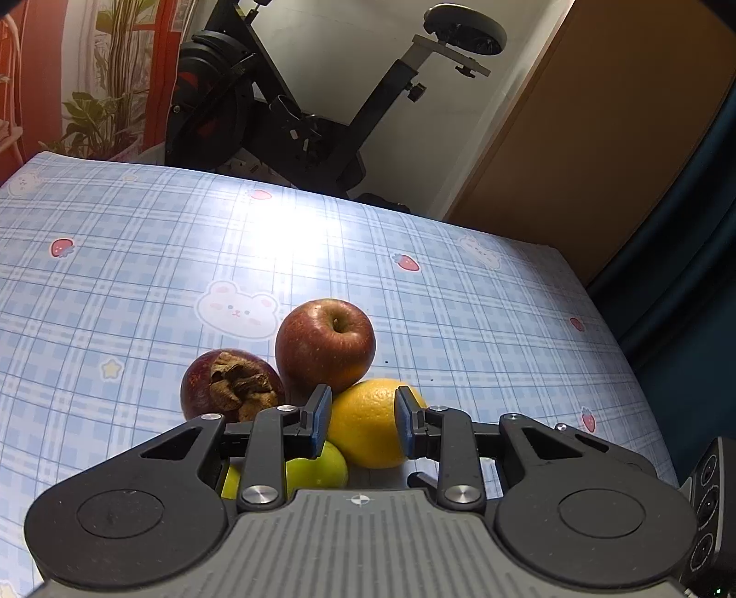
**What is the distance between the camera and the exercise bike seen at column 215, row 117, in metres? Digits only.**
0.877

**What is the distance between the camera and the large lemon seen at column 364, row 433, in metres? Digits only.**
0.180

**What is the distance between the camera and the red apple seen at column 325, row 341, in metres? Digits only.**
0.196

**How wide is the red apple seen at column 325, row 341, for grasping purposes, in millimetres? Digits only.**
62

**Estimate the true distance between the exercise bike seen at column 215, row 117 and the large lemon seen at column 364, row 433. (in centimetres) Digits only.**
106.7

